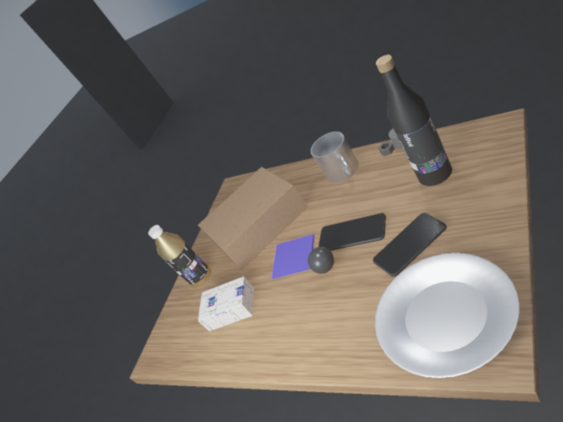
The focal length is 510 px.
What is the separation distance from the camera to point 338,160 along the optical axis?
1.228m

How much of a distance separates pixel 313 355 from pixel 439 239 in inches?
12.94

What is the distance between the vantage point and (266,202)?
1229 mm

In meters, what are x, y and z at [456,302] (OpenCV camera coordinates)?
(0.299, 0.157, 0.873)

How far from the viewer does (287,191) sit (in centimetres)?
121.8

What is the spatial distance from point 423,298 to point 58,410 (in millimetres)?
1924

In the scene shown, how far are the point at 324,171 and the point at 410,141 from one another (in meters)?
0.287

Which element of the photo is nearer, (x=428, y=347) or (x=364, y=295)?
(x=428, y=347)

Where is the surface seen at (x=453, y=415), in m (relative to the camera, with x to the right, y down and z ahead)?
(0.461, 0.549, 1.368)

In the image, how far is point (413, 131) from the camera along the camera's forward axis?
1.004 metres

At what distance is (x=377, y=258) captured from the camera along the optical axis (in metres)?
1.026

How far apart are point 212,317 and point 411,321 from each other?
437 millimetres

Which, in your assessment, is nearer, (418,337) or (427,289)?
(418,337)

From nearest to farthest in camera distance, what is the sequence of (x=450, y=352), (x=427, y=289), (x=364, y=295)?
(x=450, y=352)
(x=427, y=289)
(x=364, y=295)

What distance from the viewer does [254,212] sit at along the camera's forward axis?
1.225m

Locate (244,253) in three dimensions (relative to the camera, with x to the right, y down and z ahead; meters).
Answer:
(-0.088, 0.100, 1.217)

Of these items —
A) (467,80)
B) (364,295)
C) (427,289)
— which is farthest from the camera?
(467,80)

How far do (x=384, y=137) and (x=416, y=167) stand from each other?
1.327 meters

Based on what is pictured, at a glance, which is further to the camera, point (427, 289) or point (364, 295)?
point (364, 295)

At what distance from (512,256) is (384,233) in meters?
0.263

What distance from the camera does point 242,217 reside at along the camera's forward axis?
4.054 ft

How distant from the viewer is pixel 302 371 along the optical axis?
0.942 m

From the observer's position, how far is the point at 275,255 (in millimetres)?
1192
